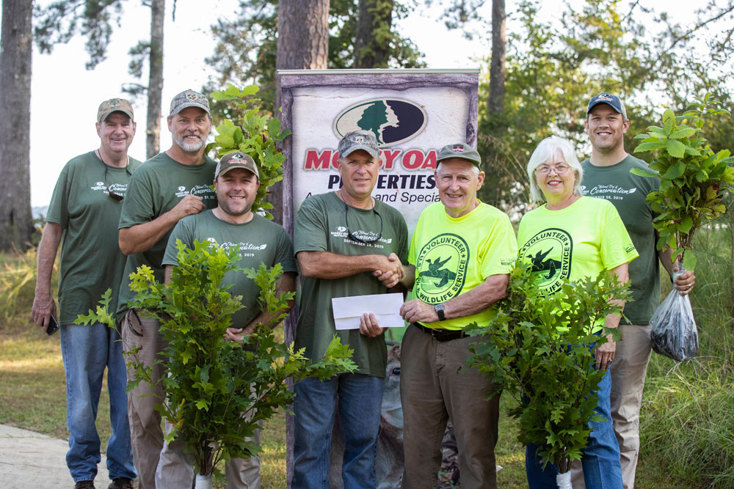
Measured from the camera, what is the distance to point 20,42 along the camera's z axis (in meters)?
15.1

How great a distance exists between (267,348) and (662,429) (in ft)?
12.7

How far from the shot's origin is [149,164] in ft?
13.7

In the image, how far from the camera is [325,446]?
399 centimetres

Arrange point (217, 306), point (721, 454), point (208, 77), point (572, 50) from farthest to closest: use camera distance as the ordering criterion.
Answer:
point (572, 50), point (208, 77), point (721, 454), point (217, 306)

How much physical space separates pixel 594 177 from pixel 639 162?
0.31m

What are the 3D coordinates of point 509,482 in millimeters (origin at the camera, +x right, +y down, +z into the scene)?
(1111, 1865, 5336)

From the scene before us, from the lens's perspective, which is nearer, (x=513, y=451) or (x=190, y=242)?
(x=190, y=242)

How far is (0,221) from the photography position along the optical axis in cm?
1535

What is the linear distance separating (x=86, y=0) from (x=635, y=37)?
1410cm

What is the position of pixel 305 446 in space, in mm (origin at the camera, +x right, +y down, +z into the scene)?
(-352, 1163, 3918)

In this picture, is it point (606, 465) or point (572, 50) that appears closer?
point (606, 465)

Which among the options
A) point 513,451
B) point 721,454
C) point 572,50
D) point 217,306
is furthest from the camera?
point 572,50

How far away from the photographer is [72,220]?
4660 millimetres

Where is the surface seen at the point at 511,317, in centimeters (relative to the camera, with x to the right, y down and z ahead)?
(73, 37, 348)

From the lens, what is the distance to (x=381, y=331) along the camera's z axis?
13.1 feet

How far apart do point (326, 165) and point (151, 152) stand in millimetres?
11777

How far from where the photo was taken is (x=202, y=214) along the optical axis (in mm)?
3949

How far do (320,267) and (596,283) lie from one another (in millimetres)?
1484

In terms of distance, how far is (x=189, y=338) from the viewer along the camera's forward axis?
10.9 feet

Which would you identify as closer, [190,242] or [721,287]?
[190,242]

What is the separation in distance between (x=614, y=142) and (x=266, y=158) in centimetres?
218

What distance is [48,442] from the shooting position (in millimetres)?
6039
